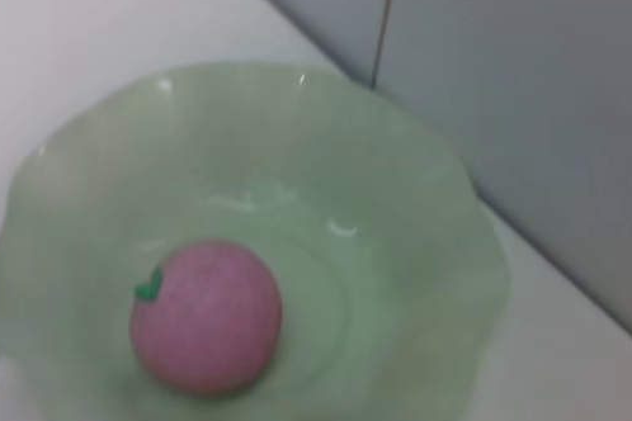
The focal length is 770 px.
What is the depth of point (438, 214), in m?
0.36
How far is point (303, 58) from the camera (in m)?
0.46
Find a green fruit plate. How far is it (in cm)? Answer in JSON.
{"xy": [408, 222], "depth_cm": 37.6}
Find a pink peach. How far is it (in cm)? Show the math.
Position in the image: (206, 316)
Edge pixels: (194, 395), (220, 240)
Size in the image = √((220 - 194)² + (395 - 240)²) = 157 px
Physical size ≈ 6.7 cm
Distance = focal length × physical size / size in the image = 770 × 6.7 / 157 = 32.9 cm
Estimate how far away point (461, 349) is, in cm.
32.3
